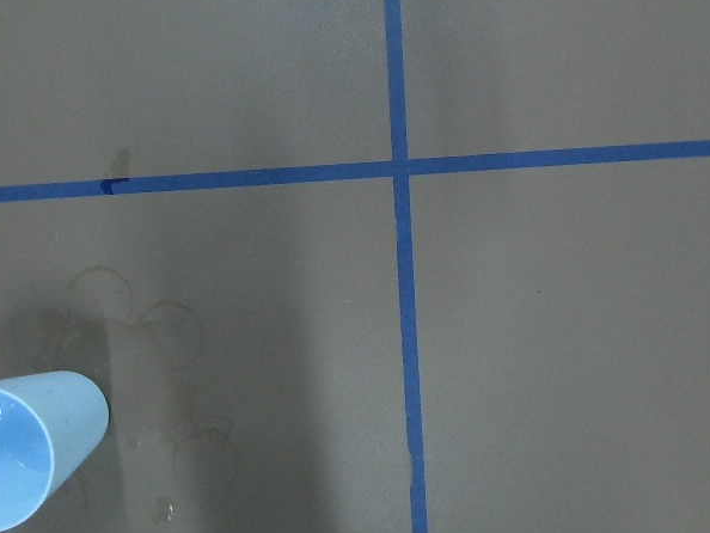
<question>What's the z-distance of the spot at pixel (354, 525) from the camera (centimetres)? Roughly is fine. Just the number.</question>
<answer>36</answer>
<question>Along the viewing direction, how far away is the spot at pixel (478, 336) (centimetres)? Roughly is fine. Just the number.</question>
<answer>35</answer>
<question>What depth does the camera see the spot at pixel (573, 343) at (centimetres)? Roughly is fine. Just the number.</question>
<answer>35</answer>
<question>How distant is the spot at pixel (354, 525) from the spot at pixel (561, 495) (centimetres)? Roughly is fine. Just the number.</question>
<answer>14</answer>
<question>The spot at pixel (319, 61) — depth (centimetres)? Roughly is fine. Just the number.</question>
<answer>35</answer>
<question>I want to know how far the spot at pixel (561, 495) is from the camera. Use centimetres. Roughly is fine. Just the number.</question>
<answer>36</answer>
